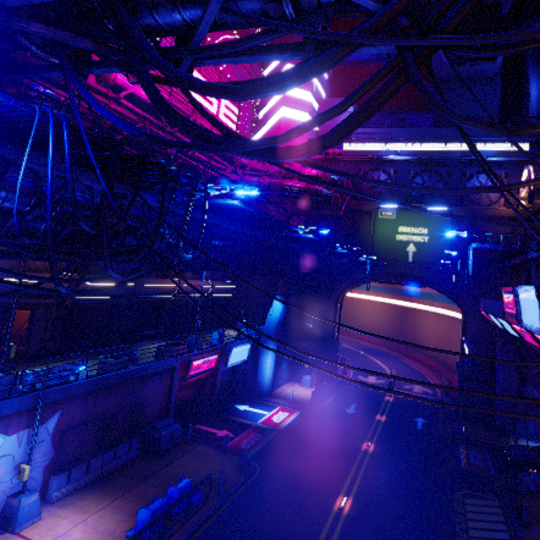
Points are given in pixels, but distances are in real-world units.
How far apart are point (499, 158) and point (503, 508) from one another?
94.1 ft

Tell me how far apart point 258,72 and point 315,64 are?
1541 inches

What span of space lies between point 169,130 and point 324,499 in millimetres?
23358

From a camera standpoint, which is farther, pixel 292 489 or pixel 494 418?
pixel 494 418

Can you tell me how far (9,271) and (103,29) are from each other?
6516 millimetres

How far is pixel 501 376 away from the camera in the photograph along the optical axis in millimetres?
31030

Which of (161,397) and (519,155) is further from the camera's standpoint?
(519,155)

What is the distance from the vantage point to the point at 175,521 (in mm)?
17652

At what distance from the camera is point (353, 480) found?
22356 mm

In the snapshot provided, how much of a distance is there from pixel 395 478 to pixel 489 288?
14332 millimetres

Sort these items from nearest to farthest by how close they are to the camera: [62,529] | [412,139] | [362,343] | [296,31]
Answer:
[296,31] < [62,529] < [412,139] < [362,343]

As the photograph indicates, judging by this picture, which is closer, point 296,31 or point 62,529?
point 296,31

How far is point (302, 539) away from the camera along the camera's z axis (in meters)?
17.3

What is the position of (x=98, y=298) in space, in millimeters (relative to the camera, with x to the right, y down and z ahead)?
(-10767, 1634, 26378)

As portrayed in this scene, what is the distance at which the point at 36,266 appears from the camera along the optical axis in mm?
23333

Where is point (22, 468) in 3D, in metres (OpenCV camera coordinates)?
(-9.22, 7.35, 16.66)

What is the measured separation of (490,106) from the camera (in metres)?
43.3

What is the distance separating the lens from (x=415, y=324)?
59.9 m

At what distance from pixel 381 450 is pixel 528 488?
838cm

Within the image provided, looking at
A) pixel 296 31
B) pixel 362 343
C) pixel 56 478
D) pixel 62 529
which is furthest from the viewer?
pixel 362 343

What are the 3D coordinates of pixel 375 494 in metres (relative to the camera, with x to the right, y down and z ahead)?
(5.59, 11.44, 21.16)

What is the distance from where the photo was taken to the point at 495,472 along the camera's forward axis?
2471cm

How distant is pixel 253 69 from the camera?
1498 inches
